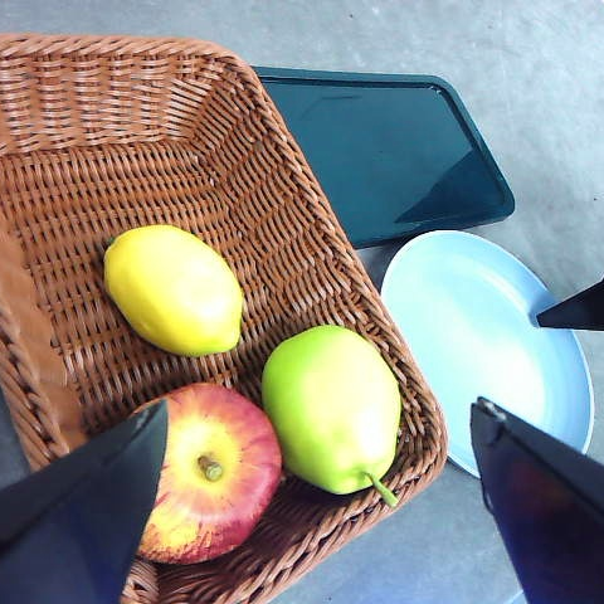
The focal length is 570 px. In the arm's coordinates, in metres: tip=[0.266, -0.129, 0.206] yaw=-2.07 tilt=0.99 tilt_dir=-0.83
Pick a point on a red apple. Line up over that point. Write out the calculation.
Red apple: pixel (213, 467)
Where the gripper would land: (143, 558)
Gap right in the picture ≈ 0.010 m
Gap up in the picture ≈ 0.026 m
Picture right, in the arm's axes = (cos(yaw), sin(yaw)) = (cos(-2.07), sin(-2.07)) = (-0.479, -0.878)
Picture up, in the arm's axes = (-sin(yaw), cos(yaw)) = (0.878, -0.479)
Move = gap right * picture right + gap up * picture up = 0.010 * (-0.479, -0.878) + 0.026 * (0.878, -0.479) = (0.018, -0.021) m
Goal = tip + move = (0.266, -0.129) + (0.018, -0.021) = (0.284, -0.150) m
Distance to move = sqrt(0.018^2 + (-0.021)^2) = 0.028 m
Lined up before the move (within 0.02 m)? 0.028 >= 0.02, so no
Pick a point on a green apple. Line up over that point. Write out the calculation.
Green apple: pixel (331, 403)
Where the gripper would land: (143, 558)
Gap right in the picture ≈ 0.059 m
Gap up in the picture ≈ 0.058 m
Picture right, in the arm's axes = (cos(yaw), sin(yaw)) = (cos(-2.07), sin(-2.07)) = (-0.479, -0.878)
Picture up, in the arm's axes = (-sin(yaw), cos(yaw)) = (0.878, -0.479)
Move = gap right * picture right + gap up * picture up = 0.059 * (-0.479, -0.878) + 0.058 * (0.878, -0.479) = (0.023, -0.080) m
Goal = tip + move = (0.266, -0.129) + (0.023, -0.080) = (0.289, -0.209) m
Distance to move = sqrt(0.023^2 + (-0.080)^2) = 0.083 m
Lined up before the move (within 0.02 m)? 0.083 >= 0.02, so no
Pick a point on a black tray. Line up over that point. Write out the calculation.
Black tray: pixel (388, 151)
Where the gripper would land: (143, 558)
Gap right in the picture ≈ 0.151 m
Gap up in the picture ≈ 0.327 m
Picture right, in the arm's axes = (cos(yaw), sin(yaw)) = (cos(-2.07), sin(-2.07)) = (-0.479, -0.878)
Picture up, in the arm's axes = (-sin(yaw), cos(yaw)) = (0.878, -0.479)
Move = gap right * picture right + gap up * picture up = 0.151 * (-0.479, -0.878) + 0.327 * (0.878, -0.479) = (0.215, -0.289) m
Goal = tip + move = (0.266, -0.129) + (0.215, -0.289) = (0.481, -0.418) m
Distance to move = sqrt(0.215^2 + (-0.289)^2) = 0.360 m
Lined up before the move (within 0.02 m)? 0.360 >= 0.02, so no
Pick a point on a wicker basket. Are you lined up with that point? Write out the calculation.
Wicker basket: pixel (11, 327)
Where the gripper would land: (143, 558)
Gap right in the picture ≈ -0.076 m
Gap up in the picture ≈ 0.072 m
Picture right, in the arm's axes = (cos(yaw), sin(yaw)) = (cos(-2.07), sin(-2.07)) = (-0.479, -0.878)
Picture up, in the arm's axes = (-sin(yaw), cos(yaw)) = (0.878, -0.479)
Move = gap right * picture right + gap up * picture up = -0.076 * (-0.479, -0.878) + 0.072 * (0.878, -0.479) = (0.100, 0.032) m
Goal = tip + move = (0.266, -0.129) + (0.100, 0.032) = (0.366, -0.097) m
Distance to move = sqrt(0.100^2 + 0.032^2) = 0.105 m
Lined up (within 0.02 m)? 0.105 >= 0.02, so no
